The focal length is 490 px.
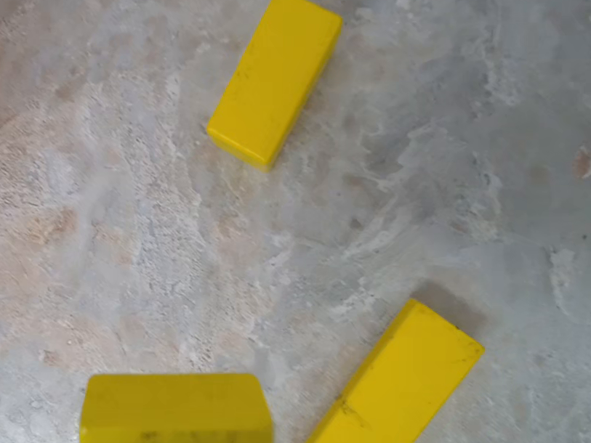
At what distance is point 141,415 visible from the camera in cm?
7.5

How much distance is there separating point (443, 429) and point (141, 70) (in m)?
0.201

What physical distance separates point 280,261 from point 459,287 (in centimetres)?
7.5

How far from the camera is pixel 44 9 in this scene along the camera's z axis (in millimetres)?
221

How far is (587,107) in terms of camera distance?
0.233 metres

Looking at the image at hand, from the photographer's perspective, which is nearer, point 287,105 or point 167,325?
point 287,105

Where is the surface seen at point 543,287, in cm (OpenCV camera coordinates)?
(9.6, 2.6, 23.2)

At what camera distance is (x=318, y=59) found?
20.0cm

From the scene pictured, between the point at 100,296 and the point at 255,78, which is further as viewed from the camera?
the point at 100,296

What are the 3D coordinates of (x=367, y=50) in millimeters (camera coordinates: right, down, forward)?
(28, -70, 230)

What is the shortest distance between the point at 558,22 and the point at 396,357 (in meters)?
0.143

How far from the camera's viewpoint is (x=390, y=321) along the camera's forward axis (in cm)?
22.9

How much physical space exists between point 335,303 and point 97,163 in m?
0.126

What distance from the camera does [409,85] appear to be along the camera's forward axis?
0.759 feet

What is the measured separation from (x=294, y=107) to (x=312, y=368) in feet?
0.353

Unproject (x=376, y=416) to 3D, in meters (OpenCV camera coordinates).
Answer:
(0.030, 0.075, 0.214)

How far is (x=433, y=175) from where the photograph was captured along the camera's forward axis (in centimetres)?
23.1

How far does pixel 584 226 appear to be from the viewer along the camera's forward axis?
23.3 cm

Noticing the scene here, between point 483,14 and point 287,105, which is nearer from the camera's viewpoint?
point 287,105

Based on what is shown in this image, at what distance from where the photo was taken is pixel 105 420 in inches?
2.87

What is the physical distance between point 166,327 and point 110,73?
116 millimetres
